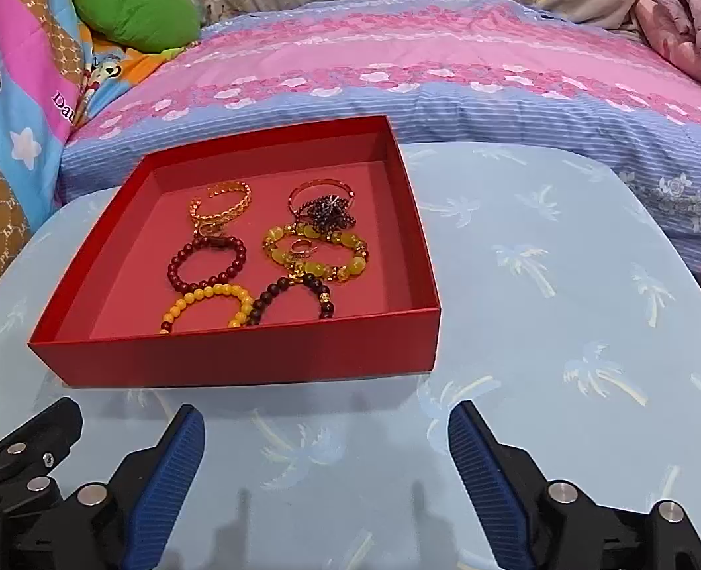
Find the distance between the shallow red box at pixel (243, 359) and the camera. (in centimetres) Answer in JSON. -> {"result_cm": 20.0}
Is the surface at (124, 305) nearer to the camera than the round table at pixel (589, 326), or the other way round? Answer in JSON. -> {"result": "round table at pixel (589, 326)"}
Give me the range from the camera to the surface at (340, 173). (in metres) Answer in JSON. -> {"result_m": 0.371}
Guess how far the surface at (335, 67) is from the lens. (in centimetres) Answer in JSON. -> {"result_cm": 53.1}
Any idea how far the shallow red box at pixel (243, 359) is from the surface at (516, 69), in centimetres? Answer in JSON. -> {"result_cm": 54.6}
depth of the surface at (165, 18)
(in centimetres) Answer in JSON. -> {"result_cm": 73.5}
